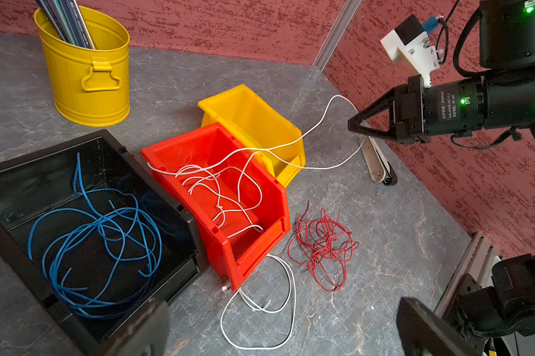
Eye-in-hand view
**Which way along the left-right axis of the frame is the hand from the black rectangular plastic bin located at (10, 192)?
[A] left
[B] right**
B

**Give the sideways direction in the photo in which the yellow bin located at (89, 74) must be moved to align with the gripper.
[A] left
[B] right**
B

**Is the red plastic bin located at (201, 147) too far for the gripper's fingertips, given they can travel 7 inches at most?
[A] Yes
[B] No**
A

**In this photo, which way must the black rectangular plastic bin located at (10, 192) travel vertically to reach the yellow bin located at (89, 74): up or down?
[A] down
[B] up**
B

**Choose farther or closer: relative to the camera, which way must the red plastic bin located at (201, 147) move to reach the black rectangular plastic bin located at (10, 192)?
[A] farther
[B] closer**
B

